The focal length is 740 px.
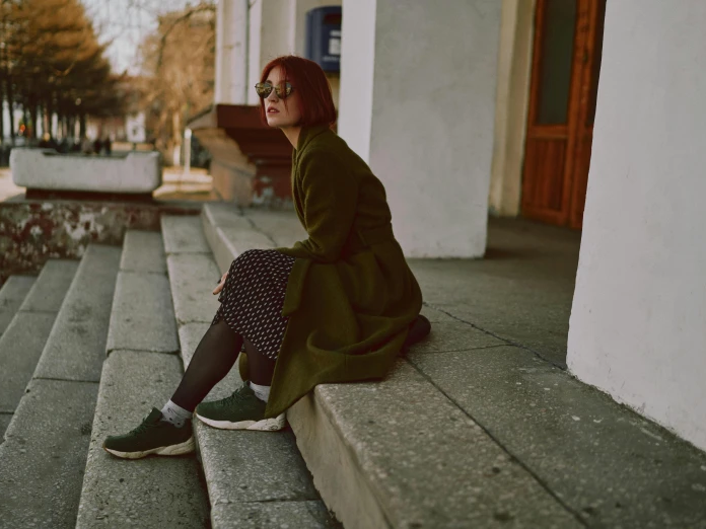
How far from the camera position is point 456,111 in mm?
4452

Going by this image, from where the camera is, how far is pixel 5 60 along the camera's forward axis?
1266 inches

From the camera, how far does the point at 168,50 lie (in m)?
26.5

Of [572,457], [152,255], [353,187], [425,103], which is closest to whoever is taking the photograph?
[572,457]

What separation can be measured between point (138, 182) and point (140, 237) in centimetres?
72

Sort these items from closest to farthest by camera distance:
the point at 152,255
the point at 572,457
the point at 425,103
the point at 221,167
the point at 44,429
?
the point at 572,457
the point at 44,429
the point at 425,103
the point at 152,255
the point at 221,167

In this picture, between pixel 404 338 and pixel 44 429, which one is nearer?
pixel 404 338

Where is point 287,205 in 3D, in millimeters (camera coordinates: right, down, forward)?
(-618, -562, 7026)

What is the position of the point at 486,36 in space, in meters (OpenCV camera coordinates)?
(0.79, -1.35, 4.39)

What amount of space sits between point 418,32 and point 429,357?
243 cm

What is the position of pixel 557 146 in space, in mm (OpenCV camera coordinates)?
(1928, -1115, 6949)

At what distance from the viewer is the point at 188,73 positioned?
2842 cm

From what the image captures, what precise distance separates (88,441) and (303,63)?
1694mm

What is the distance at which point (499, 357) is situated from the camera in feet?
8.28

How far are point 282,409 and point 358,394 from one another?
0.23m

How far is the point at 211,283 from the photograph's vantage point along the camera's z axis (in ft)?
15.1

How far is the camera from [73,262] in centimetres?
679

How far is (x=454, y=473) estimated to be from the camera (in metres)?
1.64

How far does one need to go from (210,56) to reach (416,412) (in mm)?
25492

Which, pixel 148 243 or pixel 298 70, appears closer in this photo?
pixel 298 70

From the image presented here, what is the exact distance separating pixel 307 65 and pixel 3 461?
177 cm

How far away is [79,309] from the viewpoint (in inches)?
187

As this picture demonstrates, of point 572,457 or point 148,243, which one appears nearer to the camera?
point 572,457
